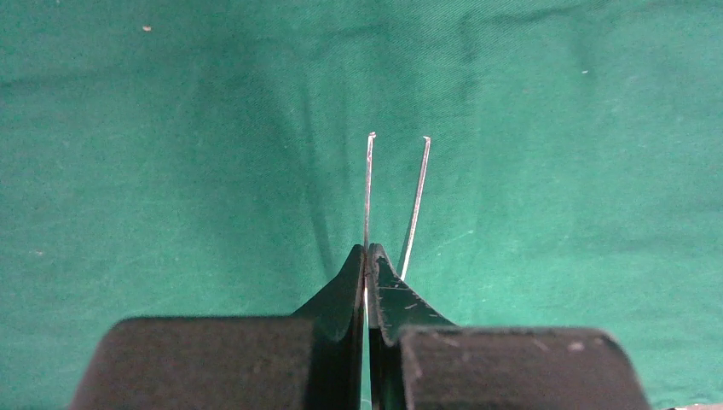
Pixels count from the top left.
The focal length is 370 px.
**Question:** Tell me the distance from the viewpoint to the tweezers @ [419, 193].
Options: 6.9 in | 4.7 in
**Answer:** 6.9 in

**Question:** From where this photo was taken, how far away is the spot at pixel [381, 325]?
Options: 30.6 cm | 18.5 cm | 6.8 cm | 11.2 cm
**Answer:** 6.8 cm

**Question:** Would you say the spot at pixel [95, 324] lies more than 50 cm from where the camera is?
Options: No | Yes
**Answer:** No

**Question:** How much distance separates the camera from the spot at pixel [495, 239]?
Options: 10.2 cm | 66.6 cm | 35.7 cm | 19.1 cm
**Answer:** 19.1 cm

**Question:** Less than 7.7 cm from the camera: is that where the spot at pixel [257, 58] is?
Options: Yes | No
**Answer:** No

